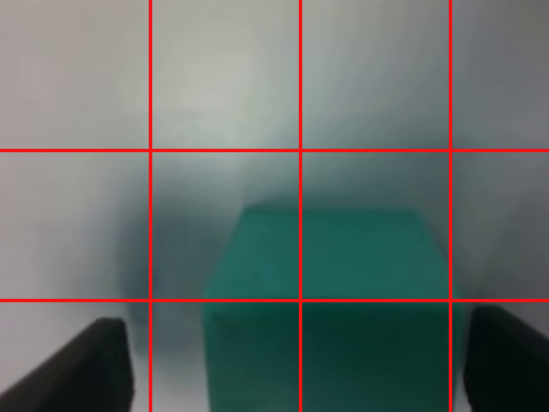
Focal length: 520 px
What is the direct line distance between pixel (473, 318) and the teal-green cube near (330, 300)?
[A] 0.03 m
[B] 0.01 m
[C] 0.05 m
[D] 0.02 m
C
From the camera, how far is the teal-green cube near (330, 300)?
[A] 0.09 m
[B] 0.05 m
A
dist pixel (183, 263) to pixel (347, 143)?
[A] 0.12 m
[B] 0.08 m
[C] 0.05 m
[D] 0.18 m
C
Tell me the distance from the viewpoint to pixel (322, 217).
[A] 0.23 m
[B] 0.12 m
B
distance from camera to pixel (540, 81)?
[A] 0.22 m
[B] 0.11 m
B
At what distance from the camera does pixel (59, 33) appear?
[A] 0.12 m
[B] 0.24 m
A
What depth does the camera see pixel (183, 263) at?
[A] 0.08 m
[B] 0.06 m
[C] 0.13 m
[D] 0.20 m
C
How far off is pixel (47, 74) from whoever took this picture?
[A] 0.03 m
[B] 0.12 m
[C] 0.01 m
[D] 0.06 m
B
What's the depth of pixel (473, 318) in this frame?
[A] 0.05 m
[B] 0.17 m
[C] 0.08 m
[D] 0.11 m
D
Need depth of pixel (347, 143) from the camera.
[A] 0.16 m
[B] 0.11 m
B
